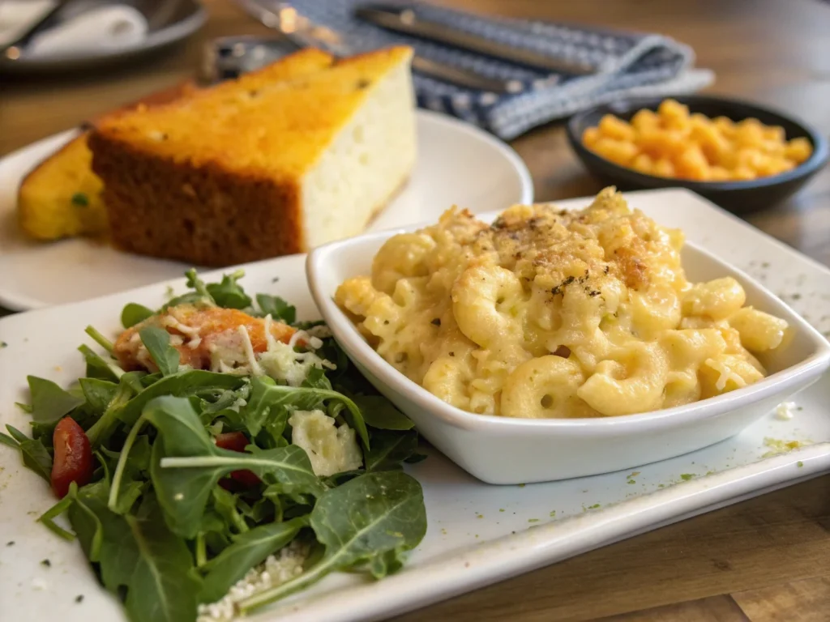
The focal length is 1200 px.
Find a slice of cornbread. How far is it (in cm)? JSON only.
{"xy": [261, 159], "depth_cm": 46.3}
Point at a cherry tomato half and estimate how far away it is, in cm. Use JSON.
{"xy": [70, 457], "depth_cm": 31.4}
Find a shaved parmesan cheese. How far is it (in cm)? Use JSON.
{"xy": [325, 442], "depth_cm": 32.5}
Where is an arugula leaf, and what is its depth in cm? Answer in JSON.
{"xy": [208, 464], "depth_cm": 29.7}
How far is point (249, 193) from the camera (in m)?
0.458
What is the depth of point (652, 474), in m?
0.324
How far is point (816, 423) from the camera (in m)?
0.341
